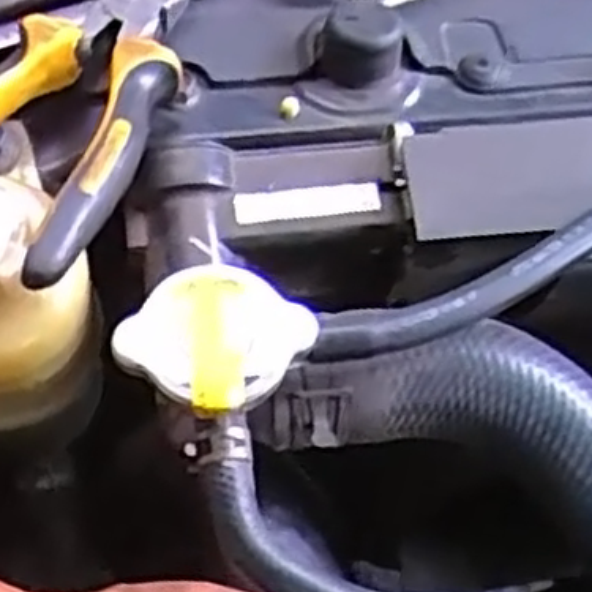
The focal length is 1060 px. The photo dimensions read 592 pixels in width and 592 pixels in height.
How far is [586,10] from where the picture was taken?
44.8 centimetres

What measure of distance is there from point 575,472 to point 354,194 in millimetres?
119

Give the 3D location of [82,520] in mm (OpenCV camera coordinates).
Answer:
(-87, 91, 420)

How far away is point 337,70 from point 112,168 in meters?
0.109

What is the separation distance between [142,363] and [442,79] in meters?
0.186

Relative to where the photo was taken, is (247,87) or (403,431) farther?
(247,87)

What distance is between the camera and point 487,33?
43.4 centimetres

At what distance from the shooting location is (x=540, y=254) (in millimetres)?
340

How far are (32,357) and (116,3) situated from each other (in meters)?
0.145

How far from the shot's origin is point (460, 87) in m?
0.418

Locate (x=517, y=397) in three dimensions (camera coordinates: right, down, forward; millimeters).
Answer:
(72, 33, 348)

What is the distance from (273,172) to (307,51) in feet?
0.223

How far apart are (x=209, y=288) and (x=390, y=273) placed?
0.094 metres

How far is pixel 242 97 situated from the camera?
407mm

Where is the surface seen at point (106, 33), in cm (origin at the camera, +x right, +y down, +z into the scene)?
(-7.1, -9.7, 40.2)

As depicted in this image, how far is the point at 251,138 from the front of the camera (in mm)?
393

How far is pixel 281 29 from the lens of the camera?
1.414 feet

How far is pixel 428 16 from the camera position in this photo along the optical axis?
16.98 inches

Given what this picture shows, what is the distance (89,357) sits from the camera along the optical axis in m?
0.398
